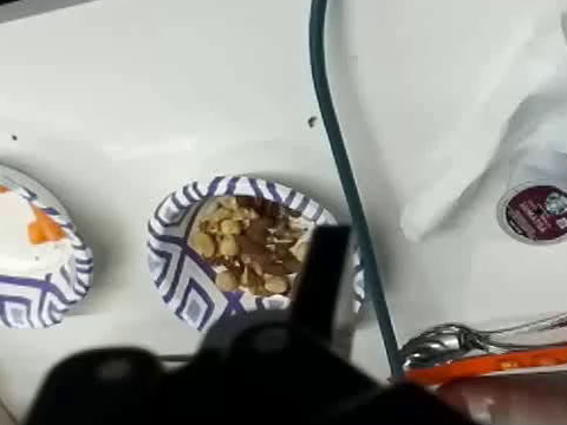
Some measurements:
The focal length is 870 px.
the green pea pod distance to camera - not in the image
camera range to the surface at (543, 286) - 575 mm
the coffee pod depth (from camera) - 482 mm
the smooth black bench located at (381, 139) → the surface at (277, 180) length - no smooth black bench in view
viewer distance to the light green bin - no light green bin in view
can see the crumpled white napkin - true
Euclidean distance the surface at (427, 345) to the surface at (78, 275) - 256 mm
